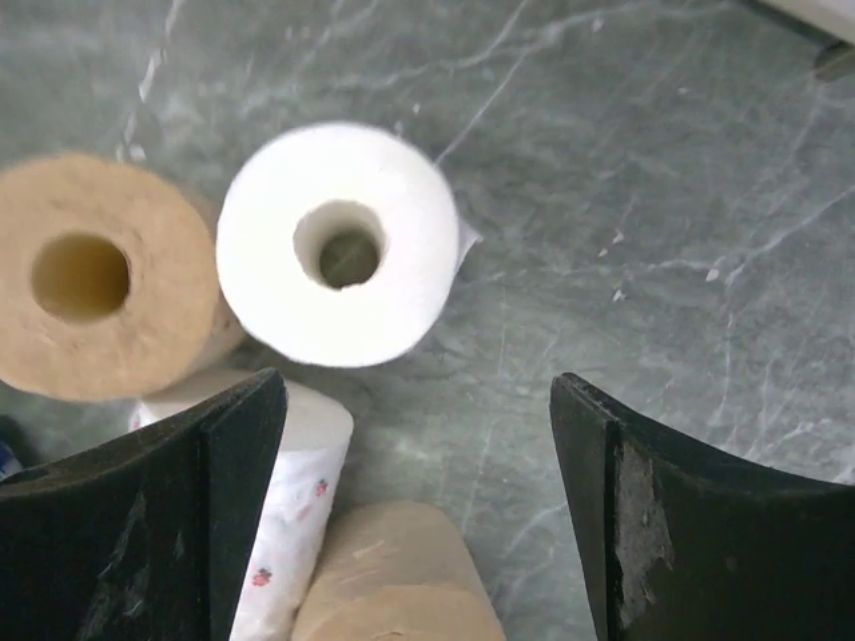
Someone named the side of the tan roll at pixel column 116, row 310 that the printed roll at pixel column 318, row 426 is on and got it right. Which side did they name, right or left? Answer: Right.
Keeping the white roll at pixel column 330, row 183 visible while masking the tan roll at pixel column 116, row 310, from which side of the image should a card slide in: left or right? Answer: Left.
